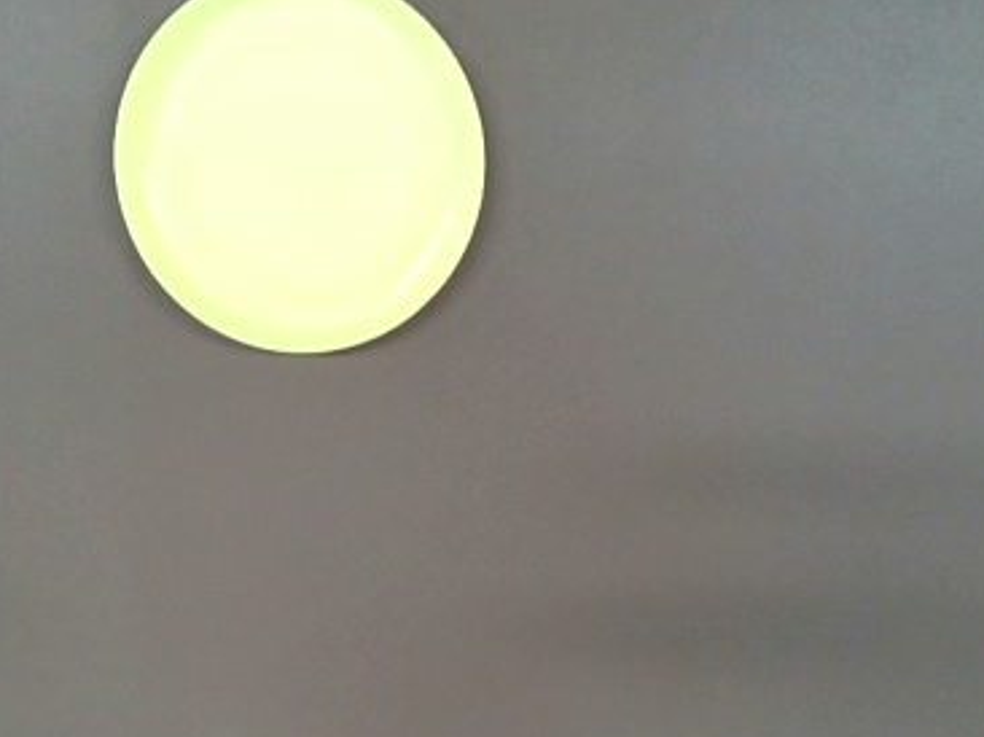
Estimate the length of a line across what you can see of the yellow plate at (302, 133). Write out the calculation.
True size ≈ 18.6 cm
Opposite edges: (114, 158), (482, 158)
Size in pixels = 482 - 114 = 368 px
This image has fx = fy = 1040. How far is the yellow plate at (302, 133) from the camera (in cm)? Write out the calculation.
Depth = focal length * true size / size in pixels = 1040 * 18.6 / 368 = 52.6 cm
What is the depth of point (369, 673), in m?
0.61
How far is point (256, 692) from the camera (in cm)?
61.6
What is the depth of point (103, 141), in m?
0.53
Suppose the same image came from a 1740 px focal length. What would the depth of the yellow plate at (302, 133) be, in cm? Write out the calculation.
Depth = focal length * true size / size in pixels = 1740 * 18.6 / 368 = 87.9 cm
